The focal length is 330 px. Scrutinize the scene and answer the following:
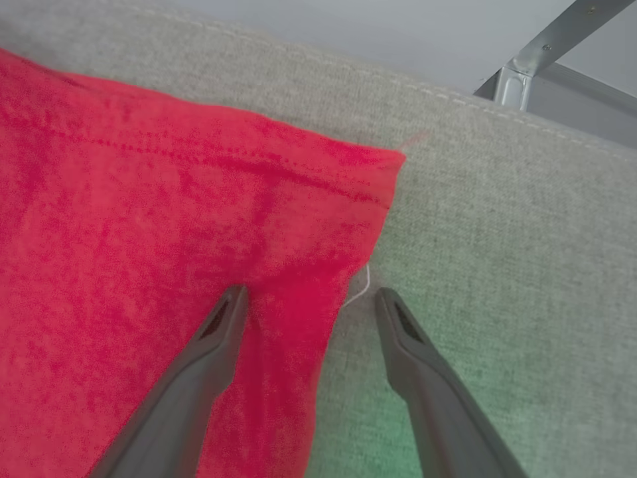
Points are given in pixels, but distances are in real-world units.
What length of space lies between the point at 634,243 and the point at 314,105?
139 mm

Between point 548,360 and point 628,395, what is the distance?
3.4 centimetres

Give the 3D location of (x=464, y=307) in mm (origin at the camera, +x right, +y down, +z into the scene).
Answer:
(53, 25, 121)

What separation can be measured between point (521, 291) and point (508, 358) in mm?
25

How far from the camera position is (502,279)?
12.4 centimetres

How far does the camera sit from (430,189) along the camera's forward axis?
0.126 m

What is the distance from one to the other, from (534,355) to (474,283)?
0.109 ft

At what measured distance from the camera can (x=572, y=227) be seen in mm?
130

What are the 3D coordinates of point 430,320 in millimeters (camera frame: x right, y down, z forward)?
(40, 29, 118)

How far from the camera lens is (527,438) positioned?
11.3cm

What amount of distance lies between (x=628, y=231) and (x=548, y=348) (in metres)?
0.060

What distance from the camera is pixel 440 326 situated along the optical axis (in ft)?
0.389

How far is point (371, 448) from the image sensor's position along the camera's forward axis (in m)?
0.108

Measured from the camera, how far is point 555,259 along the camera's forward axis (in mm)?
128

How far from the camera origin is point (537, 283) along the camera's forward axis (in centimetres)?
12.6

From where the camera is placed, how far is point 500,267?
125 millimetres

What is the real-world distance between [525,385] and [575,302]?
3.8 centimetres

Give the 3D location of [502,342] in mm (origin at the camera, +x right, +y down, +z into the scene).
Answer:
(66, 37, 120)
